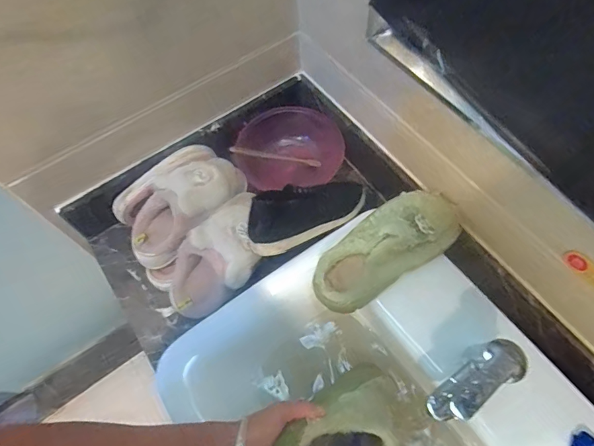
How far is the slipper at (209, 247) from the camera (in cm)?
63.2
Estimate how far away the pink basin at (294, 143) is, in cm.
79.0
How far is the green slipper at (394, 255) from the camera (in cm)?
58.1
